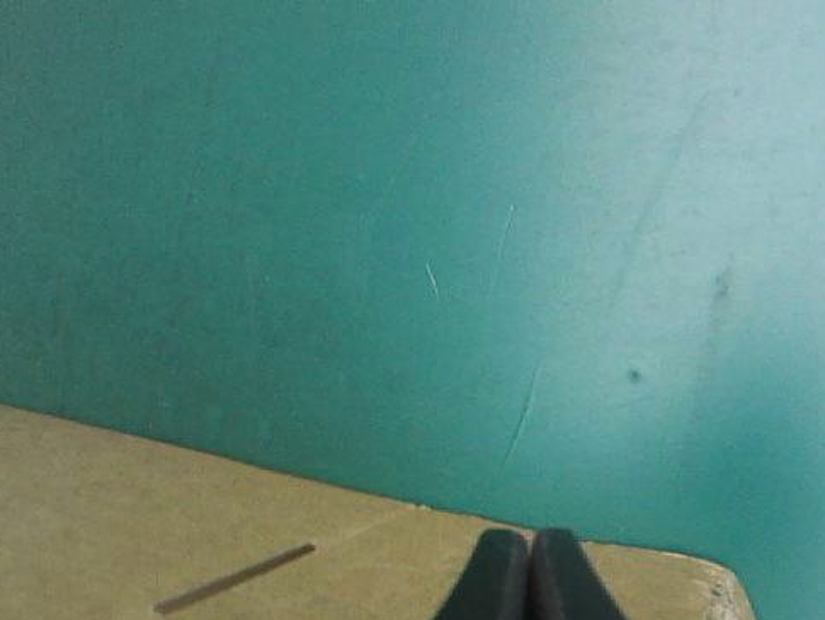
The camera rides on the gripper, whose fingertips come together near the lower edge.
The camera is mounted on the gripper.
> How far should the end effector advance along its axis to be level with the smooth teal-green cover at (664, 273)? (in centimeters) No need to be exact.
15cm or so.
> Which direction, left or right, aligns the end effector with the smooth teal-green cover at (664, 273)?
Looks like right.
